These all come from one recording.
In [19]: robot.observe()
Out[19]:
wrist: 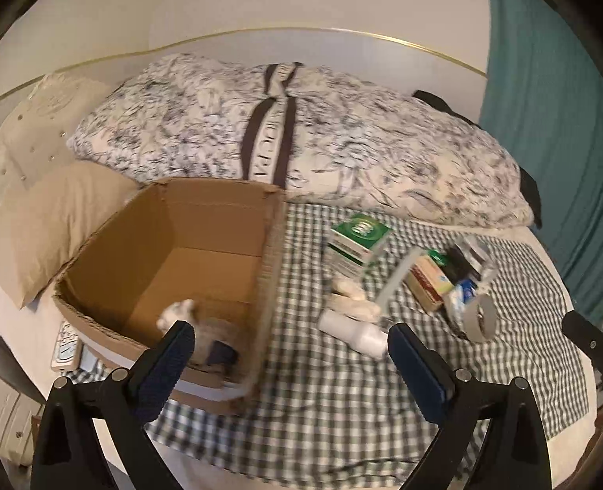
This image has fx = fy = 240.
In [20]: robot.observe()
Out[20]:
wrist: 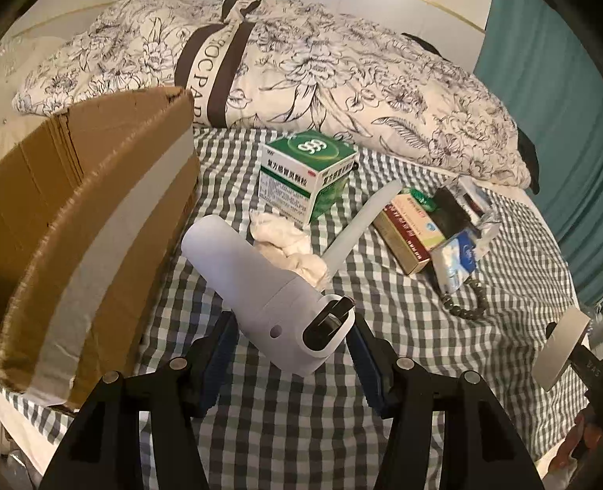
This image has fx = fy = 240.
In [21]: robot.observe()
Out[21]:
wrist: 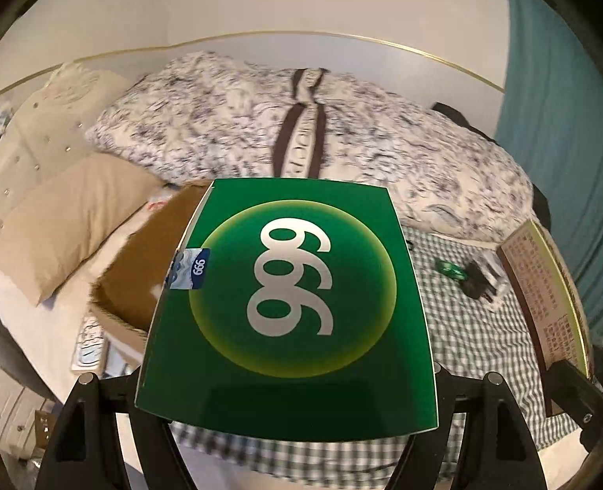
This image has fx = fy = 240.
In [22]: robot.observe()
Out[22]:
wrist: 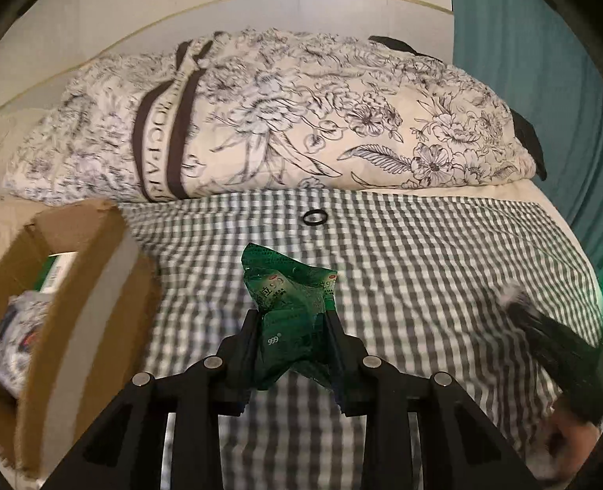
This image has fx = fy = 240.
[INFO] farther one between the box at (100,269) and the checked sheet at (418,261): The checked sheet.
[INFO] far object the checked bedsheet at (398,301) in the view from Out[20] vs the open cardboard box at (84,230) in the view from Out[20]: The checked bedsheet.
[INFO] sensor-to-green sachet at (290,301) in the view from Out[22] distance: 0.112 m.
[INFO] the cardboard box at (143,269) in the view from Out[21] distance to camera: 0.259 m.
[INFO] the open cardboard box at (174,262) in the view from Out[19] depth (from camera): 0.398 m.
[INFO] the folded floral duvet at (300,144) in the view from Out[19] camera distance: 0.558 m.
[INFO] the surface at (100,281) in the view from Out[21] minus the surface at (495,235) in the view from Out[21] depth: -0.378 m.
